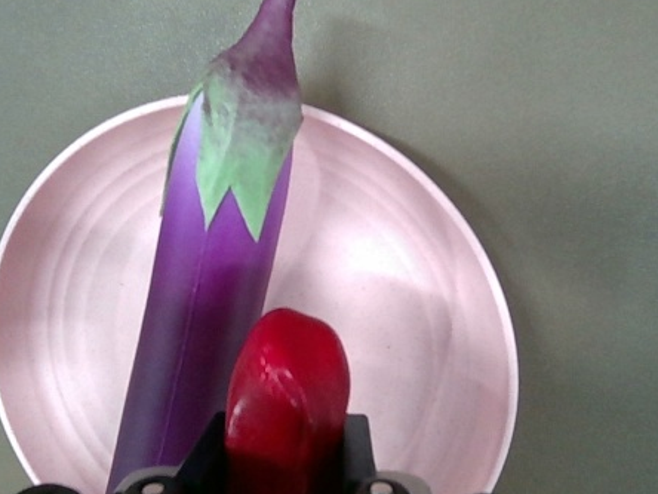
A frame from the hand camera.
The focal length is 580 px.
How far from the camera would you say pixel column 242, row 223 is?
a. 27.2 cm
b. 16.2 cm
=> b
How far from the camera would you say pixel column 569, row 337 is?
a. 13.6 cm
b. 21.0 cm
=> b
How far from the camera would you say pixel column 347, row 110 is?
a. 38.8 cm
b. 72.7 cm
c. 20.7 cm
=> c
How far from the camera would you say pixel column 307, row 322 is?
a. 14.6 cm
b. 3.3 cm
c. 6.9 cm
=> a
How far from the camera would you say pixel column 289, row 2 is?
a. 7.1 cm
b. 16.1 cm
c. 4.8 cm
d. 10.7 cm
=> b
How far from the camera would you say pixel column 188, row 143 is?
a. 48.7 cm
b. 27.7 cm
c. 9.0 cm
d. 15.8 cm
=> d
